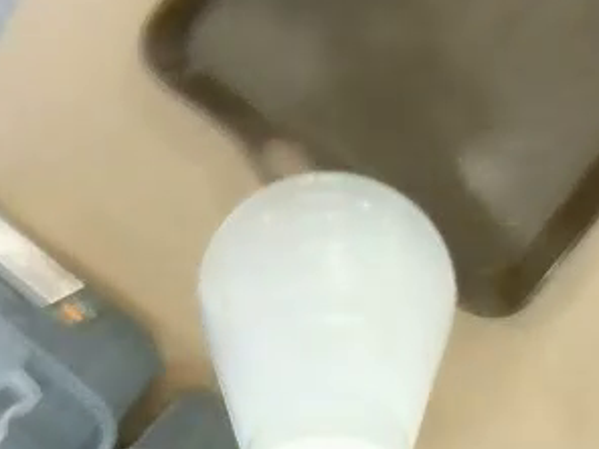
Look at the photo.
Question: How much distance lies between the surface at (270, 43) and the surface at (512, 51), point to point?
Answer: About 0.148 metres.

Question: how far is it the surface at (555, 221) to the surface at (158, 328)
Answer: The distance is about 0.269 metres.

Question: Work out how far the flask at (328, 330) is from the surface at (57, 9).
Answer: 0.385 metres or so.

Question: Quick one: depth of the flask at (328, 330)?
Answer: 0.160 metres or so.

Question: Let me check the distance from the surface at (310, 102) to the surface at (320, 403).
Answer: I get 0.337 metres.

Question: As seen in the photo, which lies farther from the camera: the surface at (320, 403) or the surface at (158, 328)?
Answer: The surface at (158, 328), it's more distant.

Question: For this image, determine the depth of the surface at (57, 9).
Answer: Depth: 0.463 metres.

